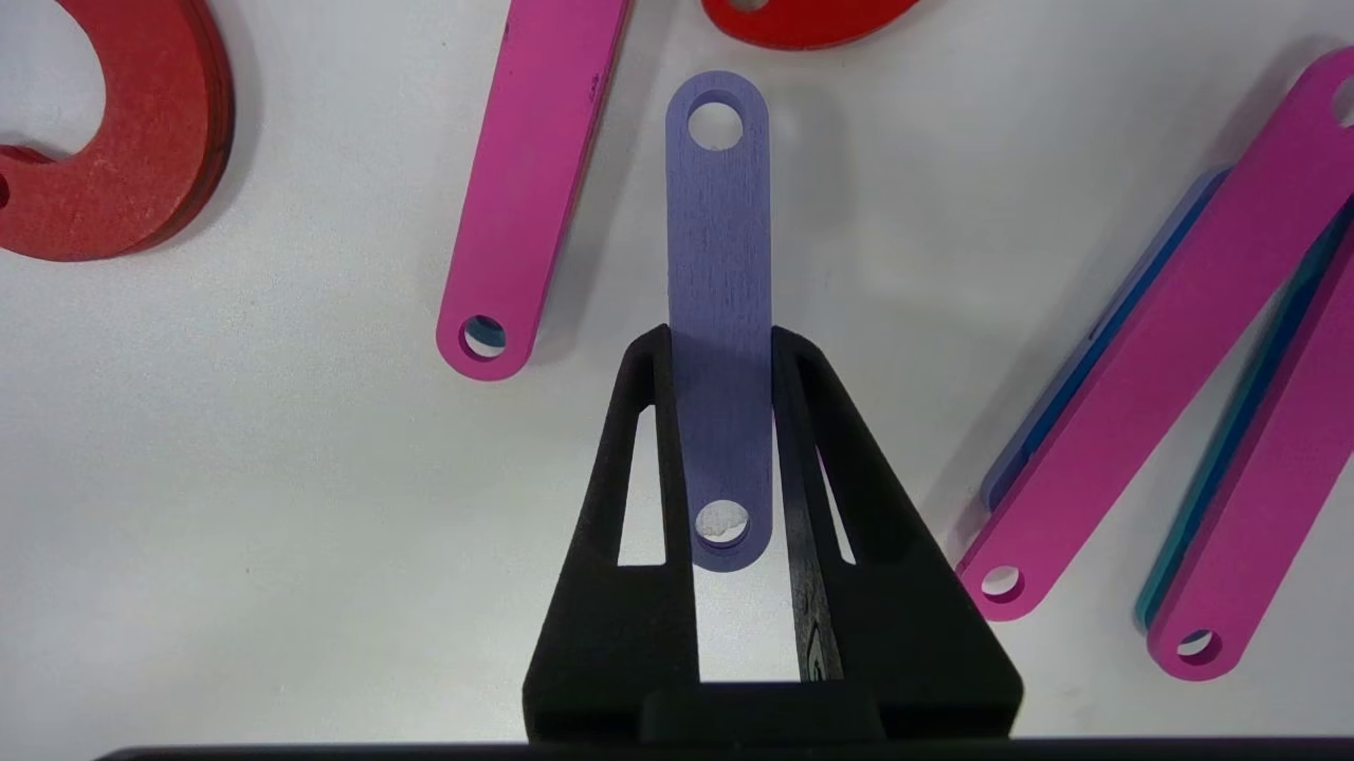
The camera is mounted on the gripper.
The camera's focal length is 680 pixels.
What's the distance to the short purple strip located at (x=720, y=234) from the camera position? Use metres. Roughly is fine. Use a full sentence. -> Looking through the camera, the short purple strip located at (x=720, y=234) is about 0.12 metres away.
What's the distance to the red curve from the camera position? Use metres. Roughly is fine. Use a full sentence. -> Looking through the camera, the red curve is about 0.13 metres away.
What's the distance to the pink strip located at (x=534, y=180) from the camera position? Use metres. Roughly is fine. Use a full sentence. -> Looking through the camera, the pink strip located at (x=534, y=180) is about 0.13 metres away.
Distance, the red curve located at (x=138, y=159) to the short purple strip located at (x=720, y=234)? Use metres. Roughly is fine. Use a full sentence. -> The estimated distance from the short purple strip located at (x=720, y=234) to the red curve is 0.12 metres.
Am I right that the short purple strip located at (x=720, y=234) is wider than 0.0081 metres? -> Yes
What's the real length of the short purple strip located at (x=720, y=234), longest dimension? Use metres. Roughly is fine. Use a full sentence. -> Physically, the short purple strip located at (x=720, y=234) is about 0.09 metres in length.
